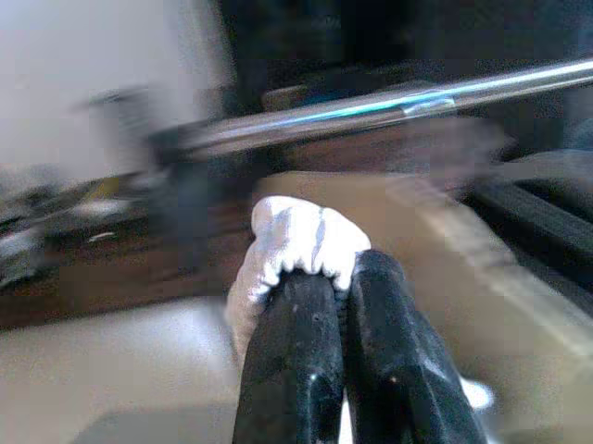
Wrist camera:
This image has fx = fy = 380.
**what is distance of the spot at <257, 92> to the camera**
88.3 cm.

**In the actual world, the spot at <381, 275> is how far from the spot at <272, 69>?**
87.1 cm.

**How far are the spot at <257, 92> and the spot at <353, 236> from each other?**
86.5 cm.

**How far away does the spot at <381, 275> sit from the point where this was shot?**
7.4 cm.

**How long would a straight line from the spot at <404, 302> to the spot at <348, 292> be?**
1.2 cm.

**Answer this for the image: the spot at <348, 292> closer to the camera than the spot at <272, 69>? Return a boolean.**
True

